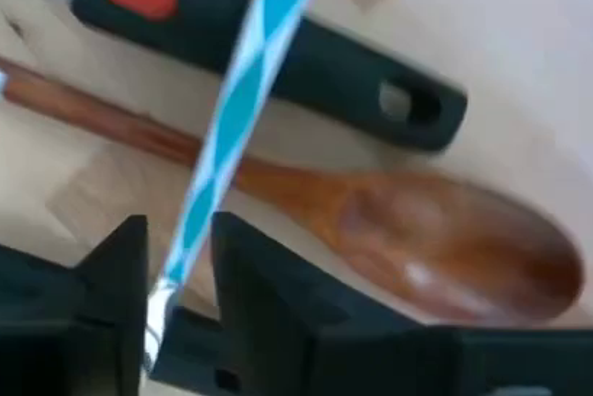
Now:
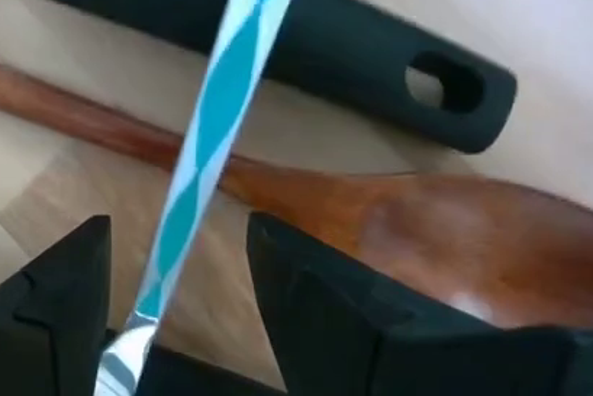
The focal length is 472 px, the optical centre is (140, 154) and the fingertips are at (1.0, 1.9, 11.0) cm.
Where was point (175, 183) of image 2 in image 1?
[197, 180]
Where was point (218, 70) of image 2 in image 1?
[232, 94]
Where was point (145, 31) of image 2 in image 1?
[171, 54]
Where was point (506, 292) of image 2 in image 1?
[449, 265]
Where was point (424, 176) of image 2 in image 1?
[391, 174]
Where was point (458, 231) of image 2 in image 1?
[416, 218]
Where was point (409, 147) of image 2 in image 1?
[382, 150]
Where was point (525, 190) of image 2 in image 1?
[469, 186]
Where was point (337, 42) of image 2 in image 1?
[325, 70]
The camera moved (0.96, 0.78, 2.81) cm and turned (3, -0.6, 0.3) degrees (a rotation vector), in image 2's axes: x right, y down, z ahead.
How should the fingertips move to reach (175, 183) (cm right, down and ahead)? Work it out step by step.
Match in image 1: (197, 180)
Lens distortion: small
Without the rotation = (197, 180) rotated by (-3, 0.6, -0.3) degrees = (202, 205)
Shift in x = 202 - 175 = 27 px
Pixels from centre = 202 - 140 = 62 px
Depth = (focal length * move right - pixels from centre * move ahead) / shift = (472 * 0.96 - 62 * 2.81) / 27 = (453.12 - 174.22) / 27 = 278.9 / 27 = 10.3 cm
Right of the camera = (x - centre x) * depth / focal length = (175 - 140) * 10.3 / 472 = 0.8 cm
Down from the camera = (y - centre y) * depth / focal length = (183 - 154) * 10.3 / 472 = 0.6 cm
Offset = (right, down, depth) - fingertips = (0.8, 0.6, 10.3) - (1.0, 1.9, 11.0) = (-0.2, -1.3, -0.7) cm
Is that point where the fingertips would close? maybe
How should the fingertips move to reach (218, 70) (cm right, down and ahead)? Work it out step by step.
Match in image 1: (232, 94)
Lens distortion: small
Without the rotation = (232, 94) rotated by (-3, 0.6, -0.3) degrees = (236, 118)
Shift in y = 118 - 70 = 48 px
Pixels from centre = 118 - 154 = -36 px
Depth = (focal length * move down - pixels from centre * move ahead) / shift = (472 * 0.78 - (-36) * 2.81) / 48 = (368.16 - (-101.16)) / 48 = 469.32 / 48 = 9.8 cm
Right of the camera = (x - centre x) * depth / focal length = (218 - 140) * 9.8 / 472 = 1.6 cm
Down from the camera = (y - centre y) * depth / focal length = (70 - 154) * 9.8 / 472 = -1.7 cm
Offset = (right, down, depth) - fingertips = (1.6, -1.7, 9.8) - (1.0, 1.9, 11.0) = (0.6, -3.6, -1.2) cm
Is that point where the fingertips would close? no
